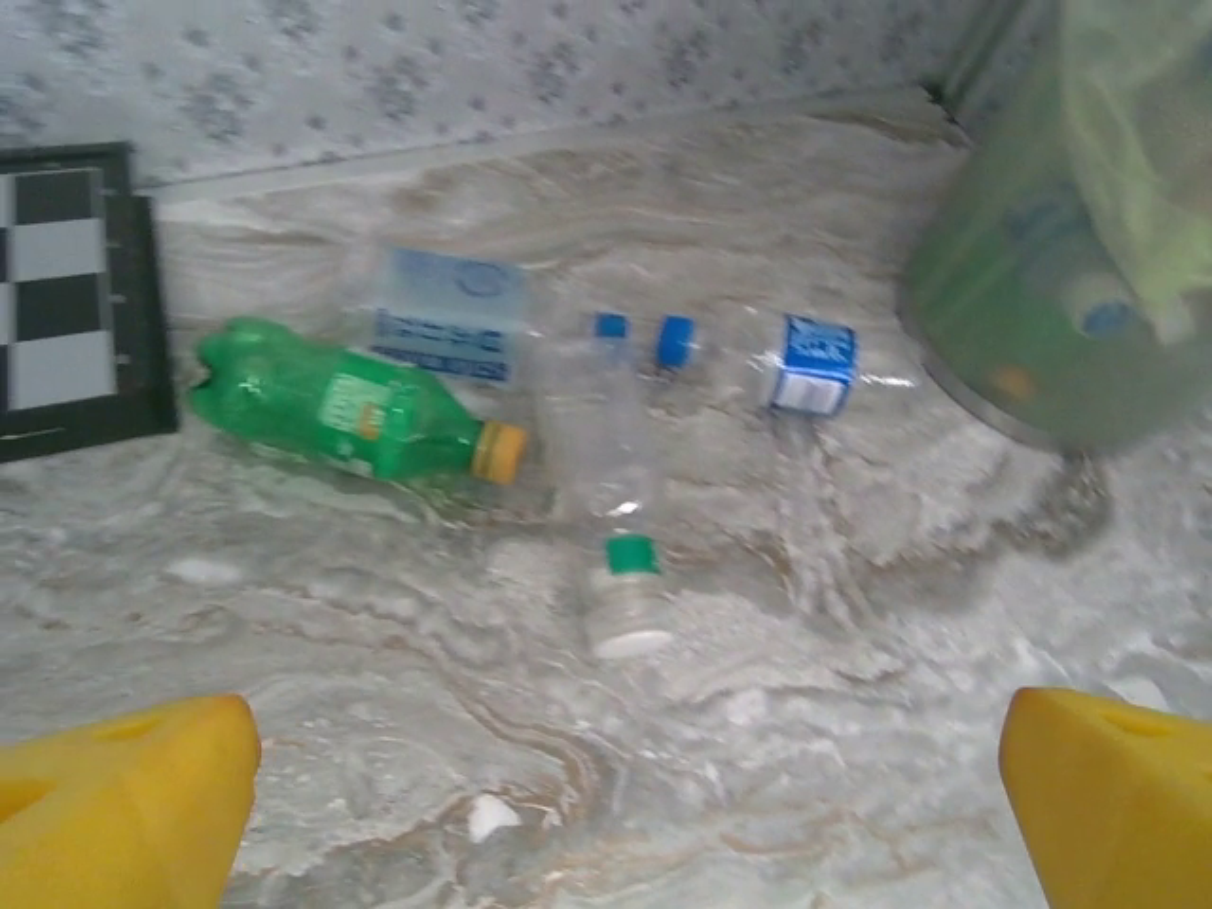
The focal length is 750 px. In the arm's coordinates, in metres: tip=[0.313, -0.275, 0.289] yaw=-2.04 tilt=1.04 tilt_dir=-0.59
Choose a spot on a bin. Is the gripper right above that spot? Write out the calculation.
Bin: pixel (1042, 266)
Going straight down, the gripper lands at: (499, 879)
Error right in the picture ≈ 0.266 m
Error up in the picture ≈ 0.293 m
Picture right, in the arm's axes = (cos(yaw), sin(yaw)) = (cos(-2.04), sin(-2.04)) = (-0.452, -0.892)
Picture up, in the arm's axes = (-sin(yaw), cos(yaw)) = (0.892, -0.452)
Move = error right · picture right + error up · picture up = 0.266 · (-0.452, -0.892) + 0.293 · (0.892, -0.452) = (0.141, -0.370) m
Target = tip + move = (0.313, -0.275) + (0.141, -0.370) = (0.454, -0.645) m
Length of the move = √(0.141² + (-0.370)²) = 0.396 m
Lined up (within 0.02 m)? 0.396 ≥ 0.02, so no
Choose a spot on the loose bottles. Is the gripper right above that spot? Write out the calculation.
Loose bottles: pixel (445, 322)
Going straight down, the gripper lands at: (499, 879)
Error right in the picture ≈ -0.054 m
Error up in the picture ≈ 0.253 m
Picture right, in the arm's axes = (cos(yaw), sin(yaw)) = (cos(-2.04), sin(-2.04)) = (-0.452, -0.892)
Picture up, in the arm's axes = (-sin(yaw), cos(yaw)) = (0.892, -0.452)
Move = error right · picture right + error up · picture up = -0.054 · (-0.452, -0.892) + 0.253 · (0.892, -0.452) = (0.250, -0.066) m
Target = tip + move = (0.313, -0.275) + (0.250, -0.066) = (0.563, -0.341) m
Length of the move = √(0.250² + (-0.066)²) = 0.259 m
Lined up (within 0.02 m)? 0.259 ≥ 0.02, so no
